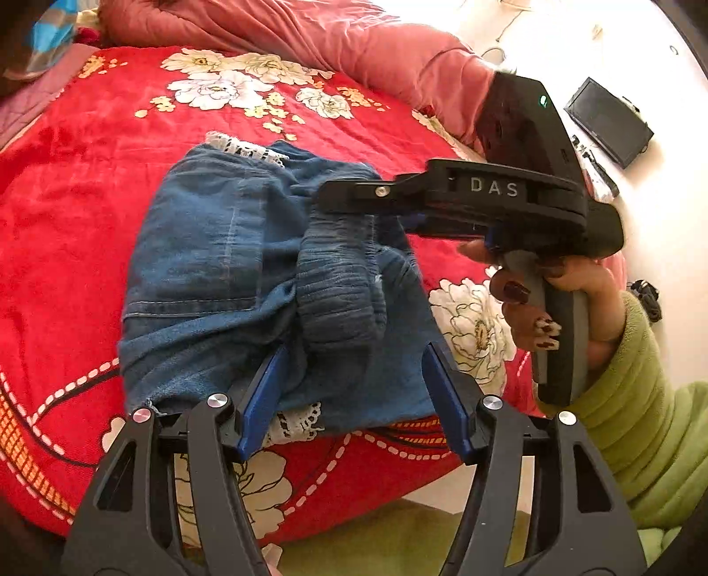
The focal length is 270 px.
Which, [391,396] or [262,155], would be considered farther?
[262,155]

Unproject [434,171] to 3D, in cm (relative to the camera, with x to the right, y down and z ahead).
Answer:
(3.1, -4.2, 9.3)

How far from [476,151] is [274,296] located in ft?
2.763

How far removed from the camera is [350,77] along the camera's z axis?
0.511m

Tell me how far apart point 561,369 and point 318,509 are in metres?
0.151

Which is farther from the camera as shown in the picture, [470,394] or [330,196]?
[330,196]

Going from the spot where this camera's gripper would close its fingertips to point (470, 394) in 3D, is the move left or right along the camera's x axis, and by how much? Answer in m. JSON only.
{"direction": "right", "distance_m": 0.039}

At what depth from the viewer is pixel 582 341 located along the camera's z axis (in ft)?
0.342

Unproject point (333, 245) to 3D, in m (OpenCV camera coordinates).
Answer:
(-0.009, -0.018, 0.127)

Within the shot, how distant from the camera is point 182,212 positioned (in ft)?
0.382

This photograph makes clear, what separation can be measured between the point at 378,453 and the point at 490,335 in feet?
0.511

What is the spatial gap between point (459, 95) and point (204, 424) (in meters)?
0.849

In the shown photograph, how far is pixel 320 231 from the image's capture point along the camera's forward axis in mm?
131

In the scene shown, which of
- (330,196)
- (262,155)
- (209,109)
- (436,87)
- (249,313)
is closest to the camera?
(249,313)

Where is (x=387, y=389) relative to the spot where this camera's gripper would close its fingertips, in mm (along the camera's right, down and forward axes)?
(19, 22, 8)

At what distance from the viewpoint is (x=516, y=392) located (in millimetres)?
216

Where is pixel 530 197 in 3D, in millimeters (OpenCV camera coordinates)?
(68, -33, 85)

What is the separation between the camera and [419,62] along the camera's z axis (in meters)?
0.526

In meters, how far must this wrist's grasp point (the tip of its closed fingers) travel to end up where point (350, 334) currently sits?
0.021

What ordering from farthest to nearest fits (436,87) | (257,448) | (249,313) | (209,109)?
(436,87) > (209,109) > (249,313) > (257,448)

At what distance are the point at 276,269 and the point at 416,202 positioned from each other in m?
0.070

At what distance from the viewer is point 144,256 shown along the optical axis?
4.10 inches

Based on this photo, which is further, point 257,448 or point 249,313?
point 249,313

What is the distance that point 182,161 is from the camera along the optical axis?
0.140 metres

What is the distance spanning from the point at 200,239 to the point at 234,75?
0.398 metres

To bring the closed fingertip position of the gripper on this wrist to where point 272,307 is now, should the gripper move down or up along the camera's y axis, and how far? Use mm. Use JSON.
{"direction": "up", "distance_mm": 25}

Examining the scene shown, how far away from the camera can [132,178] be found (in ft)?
0.508
